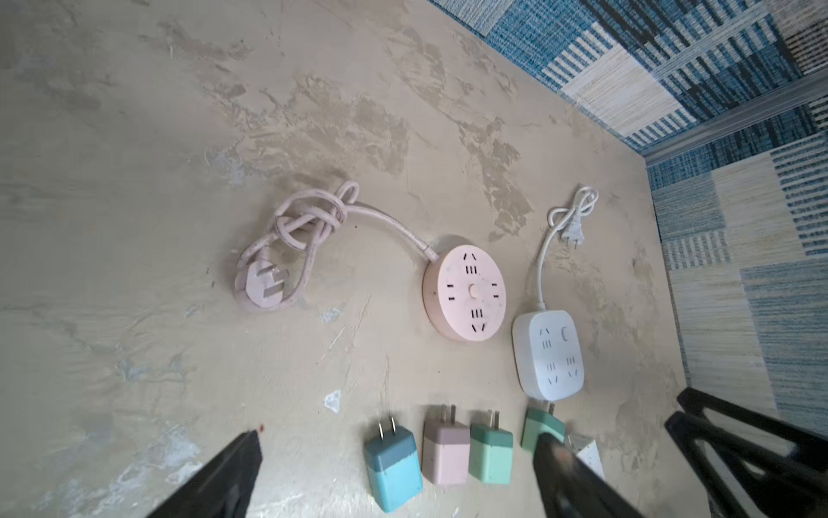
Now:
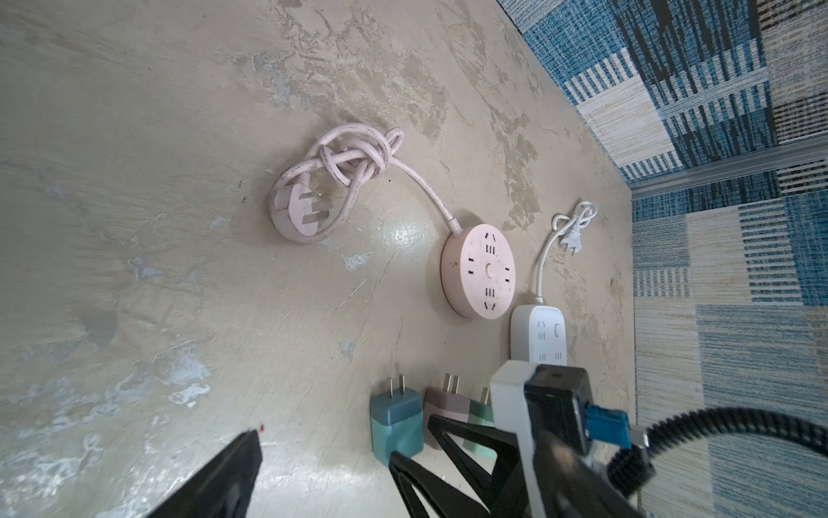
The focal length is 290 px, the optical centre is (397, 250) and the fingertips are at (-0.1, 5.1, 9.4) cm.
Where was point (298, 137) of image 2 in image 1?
[257, 212]
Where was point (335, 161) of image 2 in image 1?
[288, 231]
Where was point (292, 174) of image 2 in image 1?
[250, 253]
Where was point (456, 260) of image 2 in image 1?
[434, 289]
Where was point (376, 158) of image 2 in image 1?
[327, 218]
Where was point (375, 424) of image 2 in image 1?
[370, 470]
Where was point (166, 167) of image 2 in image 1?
[139, 274]
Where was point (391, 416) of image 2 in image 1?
[383, 462]
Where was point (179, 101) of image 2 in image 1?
[144, 213]
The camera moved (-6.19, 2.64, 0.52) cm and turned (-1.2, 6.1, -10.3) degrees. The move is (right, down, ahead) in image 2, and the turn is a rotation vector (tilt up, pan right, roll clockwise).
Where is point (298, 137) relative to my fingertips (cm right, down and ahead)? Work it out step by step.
Match in image 1: (257, 212)
Lens distortion: small
With the camera's turn undone = (257, 212) rotated by (1.2, -6.1, 10.3) degrees = (227, 175)
Parallax in x = 227 − 298 = -71 px
Pixels from centre = 227 − 397 = -170 px
Depth = (focal length × move right − pixels from centre × move ahead) / parallax = (290 × (-6.19) − (-170) × 0.52) / (-71) = (-1795.1 − (-88.4)) / (-71) = -1706.7 / (-71) = 24.0 cm
Right of the camera ≈ -8.3 cm
Down from the camera ≈ -8.7 cm
From the fingertips = (right, down, depth) − fingertips = (-8.3, -8.7, 24.0) − (-0.1, 5.1, 9.4) = (-8.2, -13.8, 14.6) cm
Would closing now pinch that exact spot? no
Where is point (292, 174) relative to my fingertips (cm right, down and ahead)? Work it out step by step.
Match in image 1: (250, 253)
Lens distortion: small
With the camera's turn undone = (250, 253) rotated by (1.2, -6.1, 10.3) degrees = (211, 216)
Parallax in x = 211 − 292 = -81 px
Pixels from centre = 211 − 397 = -186 px
Depth = (focal length × move right − pixels from centre × move ahead) / parallax = (290 × (-6.19) − (-186) × 0.52) / (-81) = (-1795.1 − (-96.72)) / (-81) = -1698.38 / (-81) = 21.0 cm
Right of the camera ≈ -7.6 cm
Down from the camera ≈ -5.1 cm
From the fingertips = (right, down, depth) − fingertips = (-7.6, -5.1, 21.0) − (-0.1, 5.1, 9.4) = (-7.5, -10.2, 11.6) cm
Would closing now pinch that exact spot? no
